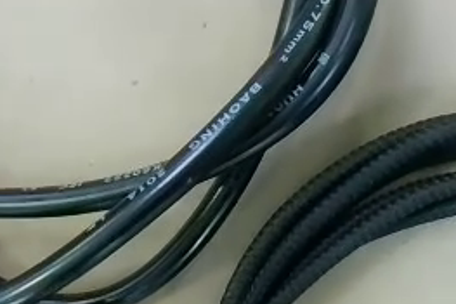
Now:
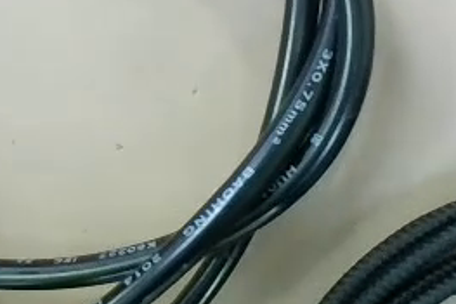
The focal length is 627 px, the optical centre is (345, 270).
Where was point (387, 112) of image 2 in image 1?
[393, 46]
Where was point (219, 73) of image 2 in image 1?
[229, 8]
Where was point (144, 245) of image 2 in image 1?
[150, 168]
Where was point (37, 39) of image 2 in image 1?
out of view
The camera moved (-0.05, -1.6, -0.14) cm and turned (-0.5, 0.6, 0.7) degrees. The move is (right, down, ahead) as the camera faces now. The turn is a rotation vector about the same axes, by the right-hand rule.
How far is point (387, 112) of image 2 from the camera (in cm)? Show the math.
In image 1: (393, 46)
Lens distortion: too large to triangulate
Depth ≈ 13.1 cm
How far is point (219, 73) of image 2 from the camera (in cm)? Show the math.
In image 1: (229, 8)
Lens distortion: too large to triangulate
Depth ≈ 12.7 cm
